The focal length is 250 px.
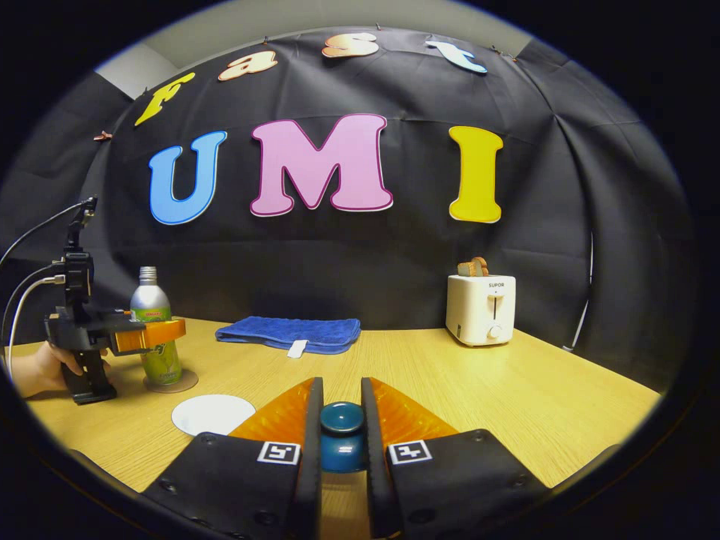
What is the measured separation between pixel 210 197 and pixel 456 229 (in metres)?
0.706

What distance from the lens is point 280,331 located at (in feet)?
1.912

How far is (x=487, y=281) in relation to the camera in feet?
1.467

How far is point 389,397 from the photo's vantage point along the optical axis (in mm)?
109

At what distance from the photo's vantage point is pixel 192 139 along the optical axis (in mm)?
524

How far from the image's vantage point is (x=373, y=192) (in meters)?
0.585

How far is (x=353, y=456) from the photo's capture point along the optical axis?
0.071 metres

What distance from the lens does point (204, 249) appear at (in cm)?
62.4

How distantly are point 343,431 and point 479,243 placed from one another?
2.147 feet

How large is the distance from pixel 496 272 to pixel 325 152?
0.605m

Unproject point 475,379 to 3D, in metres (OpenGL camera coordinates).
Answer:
(0.191, -0.197, -0.318)

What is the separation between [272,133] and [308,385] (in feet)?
2.274

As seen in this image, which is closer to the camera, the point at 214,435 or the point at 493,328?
the point at 214,435

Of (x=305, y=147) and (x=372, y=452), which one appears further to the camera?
(x=305, y=147)

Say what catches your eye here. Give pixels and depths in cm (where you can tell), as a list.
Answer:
- soft folded blue towel (291, 331): 58.3 cm
- flat white round saucer (213, 413)
- teacup lid (342, 417): 9.1 cm
- boxy cream toaster (480, 308): 45.4 cm

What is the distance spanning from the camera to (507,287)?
0.436 meters

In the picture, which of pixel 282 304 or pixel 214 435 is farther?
pixel 282 304

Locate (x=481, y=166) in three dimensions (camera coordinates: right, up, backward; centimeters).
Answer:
(33.6, 31.8, -54.1)
